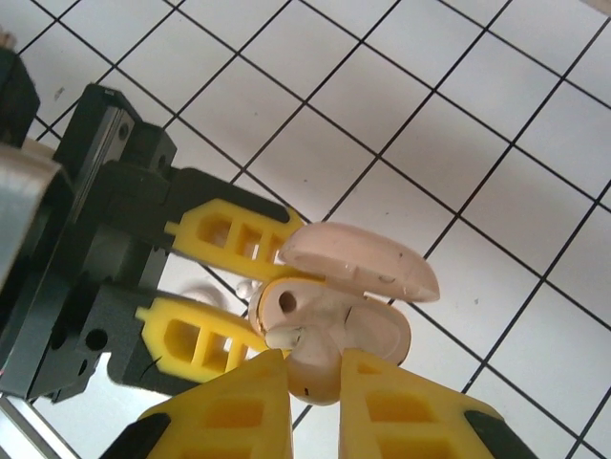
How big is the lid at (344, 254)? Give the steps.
True span ~ 4.2 cm
Opposite edges: (291, 236), (437, 286)
Span in pixels = sqrt((437 - 291)**2 + (286 - 236)**2) = 154 px
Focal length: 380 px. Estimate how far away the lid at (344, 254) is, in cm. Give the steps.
Depth = focal length * true span / span in pixels = 380 * 4.2 / 154 = 10.4 cm
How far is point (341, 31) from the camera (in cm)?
42.8
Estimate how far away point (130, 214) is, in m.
0.117
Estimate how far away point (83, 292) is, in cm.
11.7
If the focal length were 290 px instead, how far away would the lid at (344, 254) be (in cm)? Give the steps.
Depth = focal length * true span / span in pixels = 290 * 4.2 / 154 = 7.9 cm
